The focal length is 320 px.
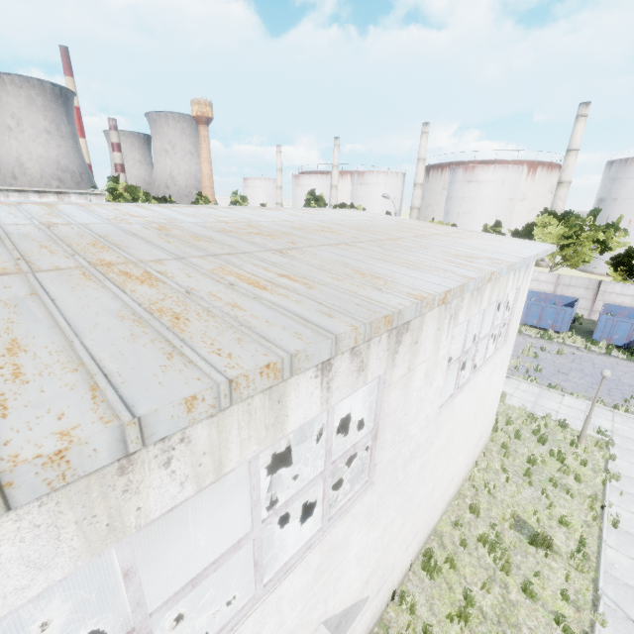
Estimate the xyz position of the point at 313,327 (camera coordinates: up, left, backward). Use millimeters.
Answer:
(-89, 30, -2699)

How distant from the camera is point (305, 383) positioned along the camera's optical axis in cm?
312

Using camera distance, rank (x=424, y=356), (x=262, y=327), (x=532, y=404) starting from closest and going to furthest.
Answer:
(x=262, y=327), (x=424, y=356), (x=532, y=404)

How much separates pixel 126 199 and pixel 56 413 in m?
43.9

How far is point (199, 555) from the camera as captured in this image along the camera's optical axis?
28.1ft

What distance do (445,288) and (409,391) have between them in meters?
1.89

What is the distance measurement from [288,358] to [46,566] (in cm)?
179

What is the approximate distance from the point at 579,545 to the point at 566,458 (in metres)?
3.90

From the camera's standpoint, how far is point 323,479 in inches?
159

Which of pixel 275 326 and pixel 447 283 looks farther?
pixel 447 283

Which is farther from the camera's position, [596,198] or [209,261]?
[596,198]

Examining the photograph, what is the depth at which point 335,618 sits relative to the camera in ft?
17.5

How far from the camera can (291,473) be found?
1132 cm

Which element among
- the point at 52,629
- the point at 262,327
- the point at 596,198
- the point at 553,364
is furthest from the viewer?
the point at 596,198

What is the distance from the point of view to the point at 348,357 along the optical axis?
11.7ft

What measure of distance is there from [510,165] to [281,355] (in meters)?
71.2

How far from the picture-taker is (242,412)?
260 cm

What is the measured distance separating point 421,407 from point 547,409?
13.9 m

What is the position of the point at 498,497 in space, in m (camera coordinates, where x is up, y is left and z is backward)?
(-6.12, -6.16, -10.73)

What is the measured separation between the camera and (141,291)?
3.01 meters

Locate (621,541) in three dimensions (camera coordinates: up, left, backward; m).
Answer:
(-6.68, -9.07, -9.44)

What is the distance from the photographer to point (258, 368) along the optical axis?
6.72 feet

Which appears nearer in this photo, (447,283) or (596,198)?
(447,283)
